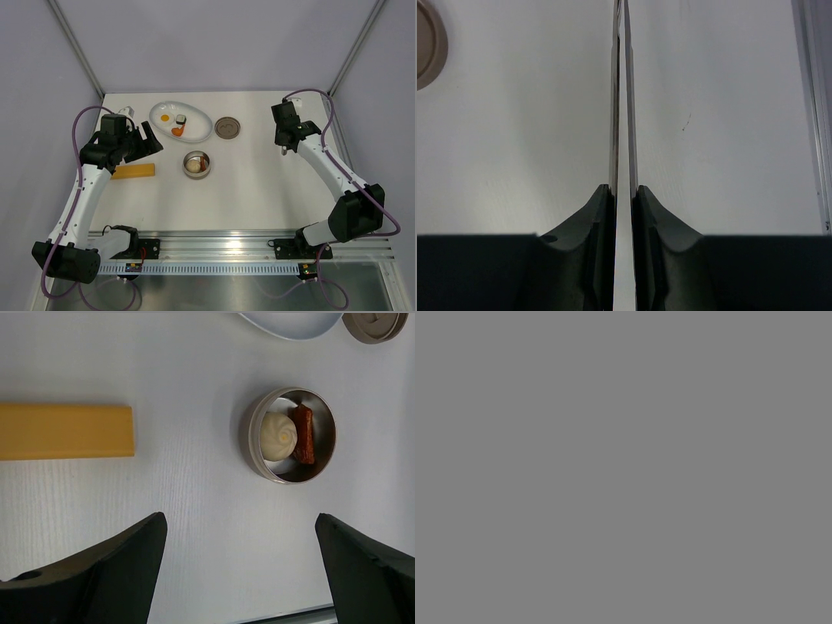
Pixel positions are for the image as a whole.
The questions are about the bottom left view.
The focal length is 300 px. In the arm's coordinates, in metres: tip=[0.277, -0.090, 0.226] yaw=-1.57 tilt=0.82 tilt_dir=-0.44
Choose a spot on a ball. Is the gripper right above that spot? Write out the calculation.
Ball: pixel (279, 435)
Spot straight below the gripper: (166, 473)
Error right in the image ≈ 0.122 m
Error up in the image ≈ 0.045 m
Image right, in the arm's axes = (cos(yaw), sin(yaw)) = (cos(-1.57), sin(-1.57)) = (0.001, -1.000)
Image up, in the arm's axes = (-sin(yaw), cos(yaw)) = (1.000, 0.001)
Move = error right * image right + error up * image up = 0.122 * (0.001, -1.000) + 0.045 * (1.000, 0.001) = (0.045, -0.122) m
Goal = tip + move = (0.277, -0.090) + (0.045, -0.122) = (0.322, -0.212) m
Length of the move = sqrt(0.045^2 + (-0.122)^2) = 0.130 m
Lined up (within 0.02 m)? 0.130 >= 0.02, so no
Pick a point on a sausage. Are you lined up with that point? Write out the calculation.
Sausage: pixel (303, 434)
Spot straight below the gripper: (166, 473)
Error right in the image ≈ 0.162 m
Error up in the image ≈ 0.046 m
Image right, in the arm's axes = (cos(yaw), sin(yaw)) = (cos(-1.57), sin(-1.57)) = (0.001, -1.000)
Image up, in the arm's axes = (-sin(yaw), cos(yaw)) = (1.000, 0.001)
Move = error right * image right + error up * image up = 0.162 * (0.001, -1.000) + 0.046 * (1.000, 0.001) = (0.046, -0.162) m
Goal = tip + move = (0.277, -0.090) + (0.046, -0.162) = (0.323, -0.252) m
Length of the move = sqrt(0.046^2 + (-0.162)^2) = 0.168 m
Lined up (within 0.02 m)? 0.168 >= 0.02, so no
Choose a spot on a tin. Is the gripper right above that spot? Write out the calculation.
Tin: pixel (253, 440)
Spot straight below the gripper: (166, 473)
Error right in the image ≈ 0.091 m
Error up in the image ≈ 0.039 m
Image right, in the arm's axes = (cos(yaw), sin(yaw)) = (cos(-1.57), sin(-1.57)) = (0.001, -1.000)
Image up, in the arm's axes = (-sin(yaw), cos(yaw)) = (1.000, 0.001)
Move = error right * image right + error up * image up = 0.091 * (0.001, -1.000) + 0.039 * (1.000, 0.001) = (0.039, -0.091) m
Goal = tip + move = (0.277, -0.090) + (0.039, -0.091) = (0.316, -0.181) m
Length of the move = sqrt(0.039^2 + (-0.091)^2) = 0.099 m
Lined up (within 0.02 m)? 0.099 >= 0.02, so no
